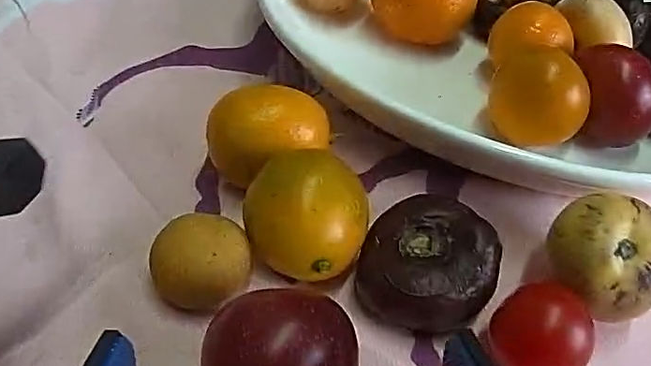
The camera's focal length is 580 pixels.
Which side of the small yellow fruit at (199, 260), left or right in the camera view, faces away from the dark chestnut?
Left.
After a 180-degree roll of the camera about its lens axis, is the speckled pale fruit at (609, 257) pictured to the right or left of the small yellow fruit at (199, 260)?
Left.
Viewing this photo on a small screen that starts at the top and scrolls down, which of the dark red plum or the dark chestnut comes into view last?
The dark red plum.
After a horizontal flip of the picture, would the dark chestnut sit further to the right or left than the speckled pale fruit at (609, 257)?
Right.
